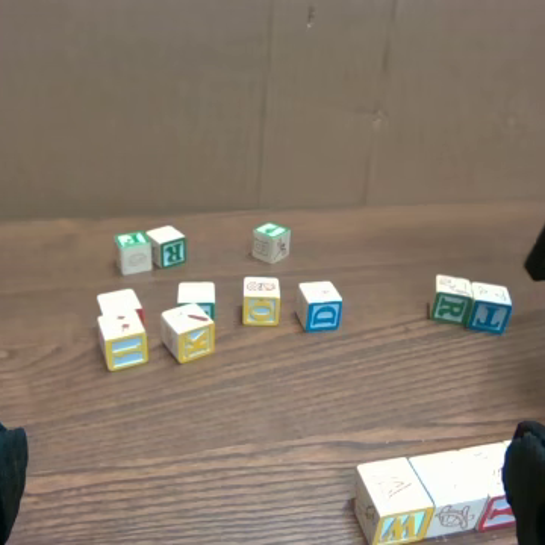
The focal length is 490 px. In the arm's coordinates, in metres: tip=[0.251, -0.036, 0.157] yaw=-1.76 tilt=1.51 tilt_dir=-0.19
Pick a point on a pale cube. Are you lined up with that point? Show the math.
Pale cube: at (394, 506)
Spot straight below the gripper: below the image
Offset right in the image ≈ 0.081 m
Offset up in the image ≈ 0.089 m
Image right, in the arm's axes = (cos(yaw), sin(yaw)) = (cos(-1.76), sin(-1.76)) = (-0.188, -0.982)
Image up, in the arm's axes = (-sin(yaw), cos(yaw)) = (0.982, -0.188)
Move = offset right × image right + offset up × image up = 0.081 × (-0.188, -0.982) + 0.089 × (0.982, -0.188) = (0.072, -0.096) m
Goal = tip + move = (0.251, -0.036) + (0.072, -0.096) = (0.323, -0.132) m
Distance to move = √(0.072² + (-0.096)²) = 0.120 m
Lined up (within 0.02 m)? 0.120 ≥ 0.02, so no
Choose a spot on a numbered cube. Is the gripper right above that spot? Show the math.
Numbered cube: at (317, 300)
Spot straight below the gripper: below the image
Offset right in the image ≈ 0.063 m
Offset up in the image ≈ 0.276 m
Image right, in the arm's axes = (cos(yaw), sin(yaw)) = (cos(-1.76), sin(-1.76)) = (-0.188, -0.982)
Image up, in the arm's axes = (-sin(yaw), cos(yaw)) = (0.982, -0.188)
Move = offset right × image right + offset up × image up = 0.063 × (-0.188, -0.982) + 0.276 × (0.982, -0.188) = (0.259, -0.114) m
Goal = tip + move = (0.251, -0.036) + (0.259, -0.114) = (0.510, -0.150) m
Distance to move = √(0.259² + (-0.114)²) = 0.283 m
Lined up (within 0.02 m)? 0.283 ≥ 0.02, so no
